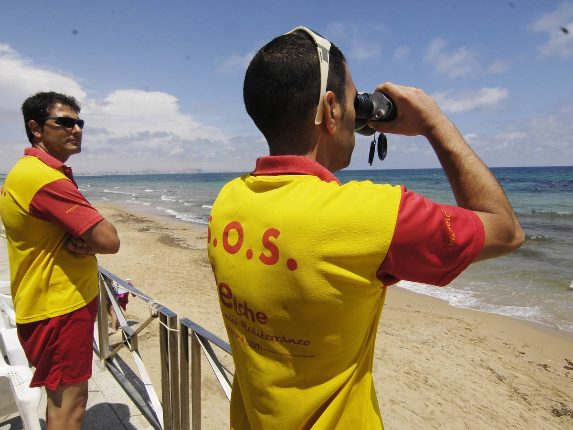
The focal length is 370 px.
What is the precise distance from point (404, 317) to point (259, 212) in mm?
8466

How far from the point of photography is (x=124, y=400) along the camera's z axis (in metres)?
3.30

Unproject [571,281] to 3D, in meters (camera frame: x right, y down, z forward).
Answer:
(8.03, 1.88, 10.71)

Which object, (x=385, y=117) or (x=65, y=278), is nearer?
(x=385, y=117)

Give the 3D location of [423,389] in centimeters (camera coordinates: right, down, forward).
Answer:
(204, 260, 561)

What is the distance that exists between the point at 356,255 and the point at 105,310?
3749 mm

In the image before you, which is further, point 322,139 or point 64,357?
point 64,357

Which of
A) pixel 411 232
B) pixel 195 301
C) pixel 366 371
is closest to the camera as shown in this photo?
pixel 411 232

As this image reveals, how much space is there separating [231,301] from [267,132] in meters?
0.50

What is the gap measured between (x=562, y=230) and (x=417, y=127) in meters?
23.0

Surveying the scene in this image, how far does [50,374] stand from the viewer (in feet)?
6.39

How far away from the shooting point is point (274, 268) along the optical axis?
0.88 m

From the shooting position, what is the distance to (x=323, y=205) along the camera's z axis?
2.72ft

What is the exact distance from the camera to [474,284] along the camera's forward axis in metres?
10.8

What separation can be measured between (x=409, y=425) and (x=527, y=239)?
1538 centimetres

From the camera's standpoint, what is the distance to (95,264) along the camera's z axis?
2214 mm

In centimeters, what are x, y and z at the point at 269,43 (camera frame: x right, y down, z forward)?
(-5, -50, 107)

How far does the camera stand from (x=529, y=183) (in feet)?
189

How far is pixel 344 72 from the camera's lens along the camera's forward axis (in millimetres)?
1087

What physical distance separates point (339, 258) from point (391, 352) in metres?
6.62

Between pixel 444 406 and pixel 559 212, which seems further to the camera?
pixel 559 212

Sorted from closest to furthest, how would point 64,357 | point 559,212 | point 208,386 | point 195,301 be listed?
1. point 64,357
2. point 208,386
3. point 195,301
4. point 559,212

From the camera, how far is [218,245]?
1.05 meters
